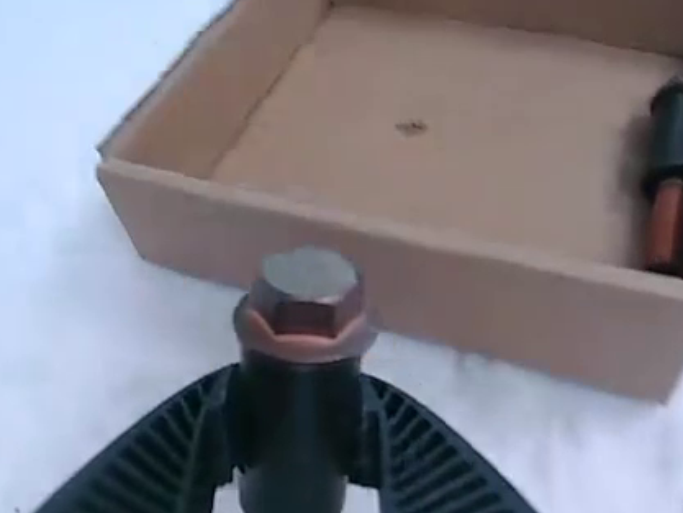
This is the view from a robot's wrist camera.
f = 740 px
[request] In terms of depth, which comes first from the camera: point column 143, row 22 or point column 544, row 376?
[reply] Point column 544, row 376.
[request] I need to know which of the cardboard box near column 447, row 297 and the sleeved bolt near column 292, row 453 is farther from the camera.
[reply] The cardboard box.
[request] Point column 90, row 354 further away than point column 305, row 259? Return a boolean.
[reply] True
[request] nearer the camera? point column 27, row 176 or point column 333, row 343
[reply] Point column 333, row 343.
